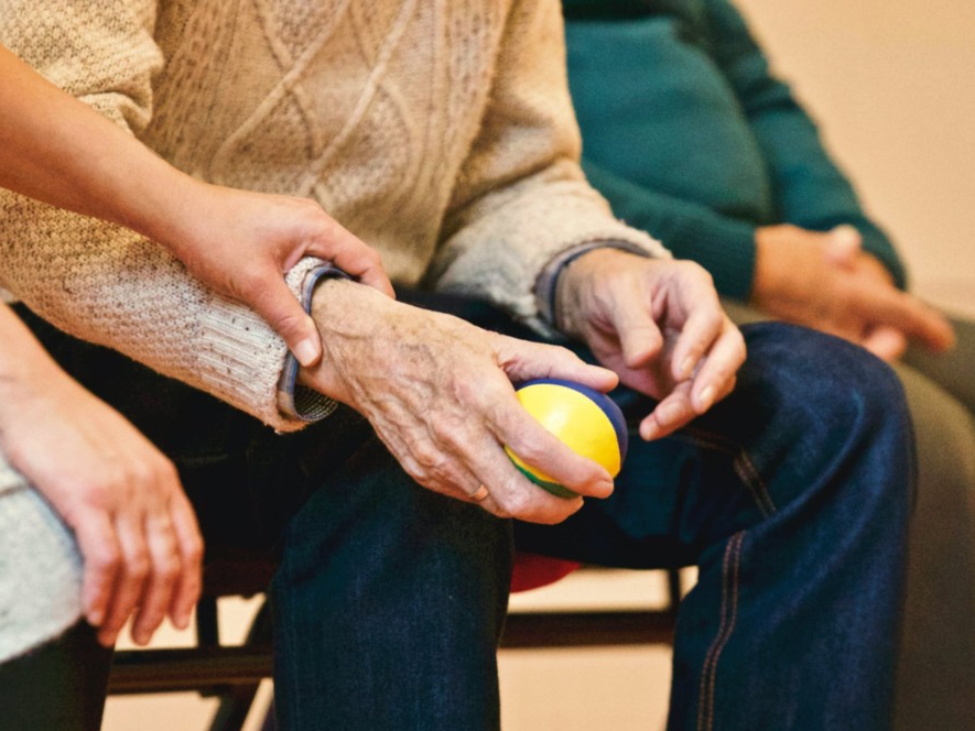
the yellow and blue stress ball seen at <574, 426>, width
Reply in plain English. 6.3 centimeters
